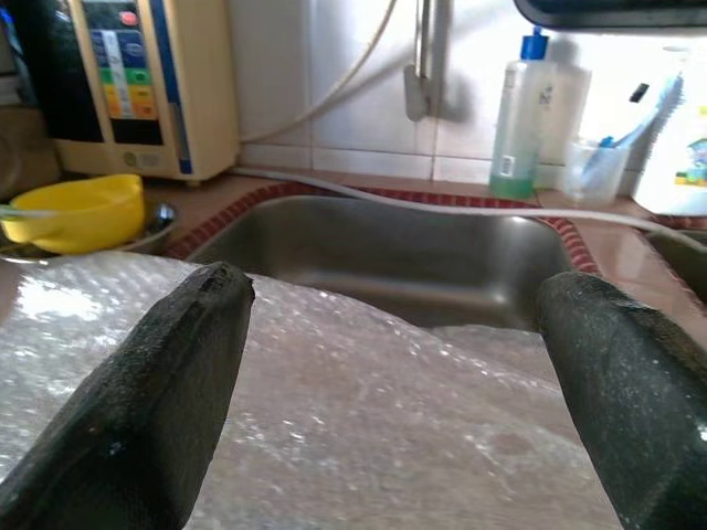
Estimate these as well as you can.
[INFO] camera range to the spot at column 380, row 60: 630mm
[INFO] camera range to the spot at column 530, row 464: 201mm
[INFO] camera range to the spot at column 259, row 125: 709mm
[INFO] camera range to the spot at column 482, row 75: 612mm
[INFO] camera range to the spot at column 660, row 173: 555mm
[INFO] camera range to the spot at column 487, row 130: 641mm
